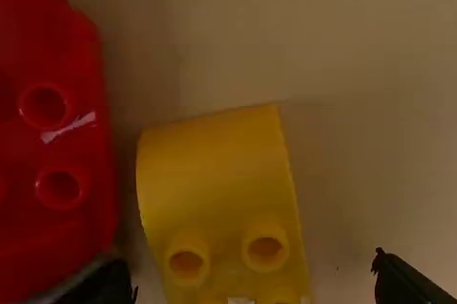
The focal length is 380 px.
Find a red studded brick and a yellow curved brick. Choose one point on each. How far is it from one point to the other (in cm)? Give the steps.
Red studded brick: at (14, 127), depth ≈ 6.6 cm
Yellow curved brick: at (226, 196), depth ≈ 7.8 cm
Gap across the image ≈ 3.9 cm
Depth gap = 7.8 − 6.6 = 1.2 cm
Distance = √(gap across the image² + depth gap²) = √(3.9² + 1.2²) = 4.1 cm
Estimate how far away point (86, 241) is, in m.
0.076
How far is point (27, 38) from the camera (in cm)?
6.3
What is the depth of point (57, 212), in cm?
7.2
